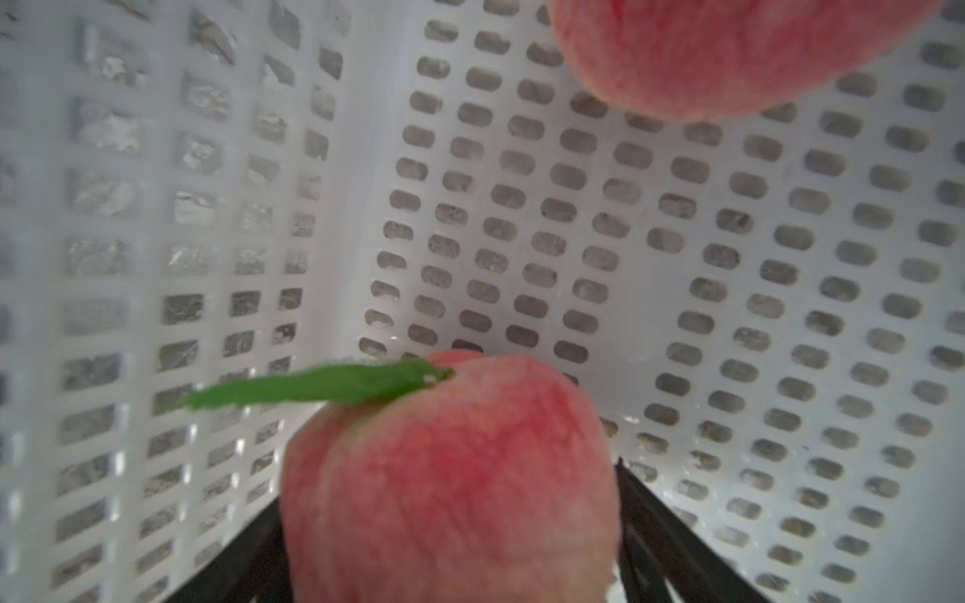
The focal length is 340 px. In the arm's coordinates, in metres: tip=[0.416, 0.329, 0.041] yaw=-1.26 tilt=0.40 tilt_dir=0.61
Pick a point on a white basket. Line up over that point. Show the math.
White basket: at (729, 269)
Spot straight below the gripper: (478, 444)
Error right in the image ≈ 0.075 m
Error up in the image ≈ 0.058 m
Image right, in the arm's axes = (cos(yaw), sin(yaw)) = (cos(-1.26), sin(-1.26)) = (0.306, -0.952)
Image up, in the arm's axes = (-sin(yaw), cos(yaw)) = (0.952, 0.306)
Move = error right * image right + error up * image up = 0.075 * (0.306, -0.952) + 0.058 * (0.952, 0.306) = (0.078, -0.054) m
New position = tip + move = (0.416, 0.329) + (0.078, -0.054) = (0.494, 0.275) m
Distance to move = sqrt(0.078^2 + (-0.054)^2) = 0.095 m
Lined up already (within 0.02 m)? 0.095 >= 0.02, so no
